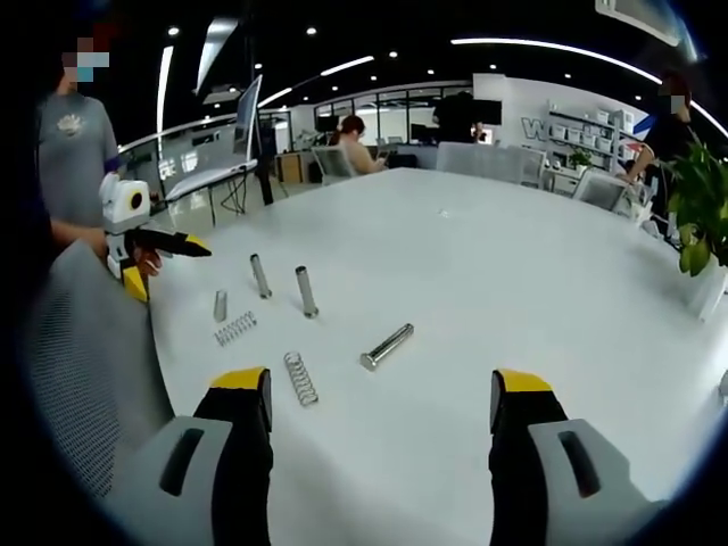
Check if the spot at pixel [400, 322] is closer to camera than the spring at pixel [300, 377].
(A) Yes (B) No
(B)
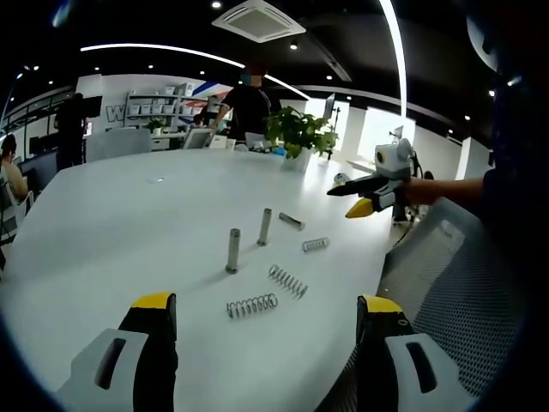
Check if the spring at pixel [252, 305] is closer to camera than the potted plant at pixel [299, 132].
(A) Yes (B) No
(A)
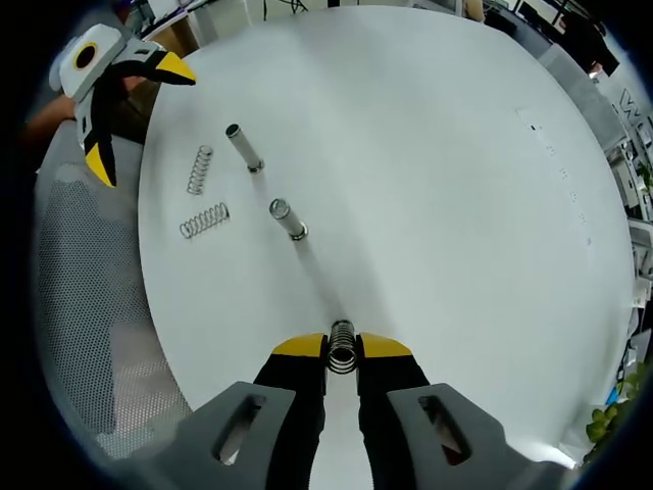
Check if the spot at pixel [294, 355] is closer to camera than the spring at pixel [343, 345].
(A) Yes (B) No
(A)
